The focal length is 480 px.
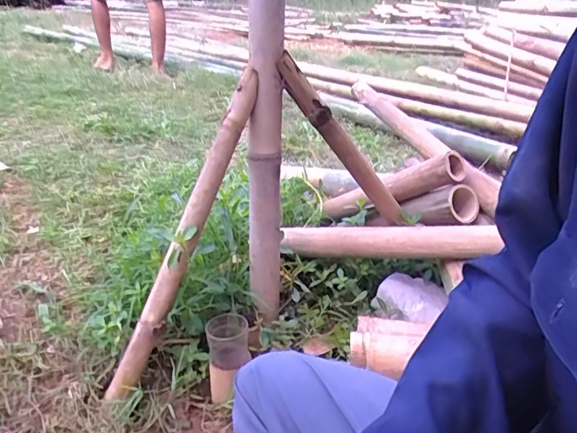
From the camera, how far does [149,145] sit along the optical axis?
158.8cm

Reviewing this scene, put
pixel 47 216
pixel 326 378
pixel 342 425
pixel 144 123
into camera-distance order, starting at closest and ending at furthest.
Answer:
pixel 342 425, pixel 326 378, pixel 47 216, pixel 144 123

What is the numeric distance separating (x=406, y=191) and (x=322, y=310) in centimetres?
29.0

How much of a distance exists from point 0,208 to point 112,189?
26.1cm

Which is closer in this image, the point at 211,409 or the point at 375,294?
the point at 211,409

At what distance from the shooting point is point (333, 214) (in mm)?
1149

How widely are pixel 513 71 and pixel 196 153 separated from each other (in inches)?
60.66

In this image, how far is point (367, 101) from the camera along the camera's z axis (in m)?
1.22

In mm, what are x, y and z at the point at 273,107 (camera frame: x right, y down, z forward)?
(-25, -174, 774)

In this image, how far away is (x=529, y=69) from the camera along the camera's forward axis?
2158mm

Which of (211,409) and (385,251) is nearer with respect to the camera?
(211,409)

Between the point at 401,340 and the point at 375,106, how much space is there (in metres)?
0.61

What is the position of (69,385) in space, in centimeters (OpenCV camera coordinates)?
(-35.2, 27.1, 77.7)

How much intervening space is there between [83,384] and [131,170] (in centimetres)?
74.2

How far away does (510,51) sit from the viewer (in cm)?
220.7

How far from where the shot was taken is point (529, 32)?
220.6cm

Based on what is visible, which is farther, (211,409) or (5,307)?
(5,307)

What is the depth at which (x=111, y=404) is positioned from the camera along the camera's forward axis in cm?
72.7

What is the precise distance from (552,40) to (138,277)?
212.6 centimetres

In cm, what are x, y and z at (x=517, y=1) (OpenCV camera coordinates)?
(117.8, -110.1, 248.2)

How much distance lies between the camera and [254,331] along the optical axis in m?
0.85

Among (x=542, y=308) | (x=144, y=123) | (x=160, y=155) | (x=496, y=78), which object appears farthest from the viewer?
(x=496, y=78)

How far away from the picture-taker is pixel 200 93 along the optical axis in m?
2.01
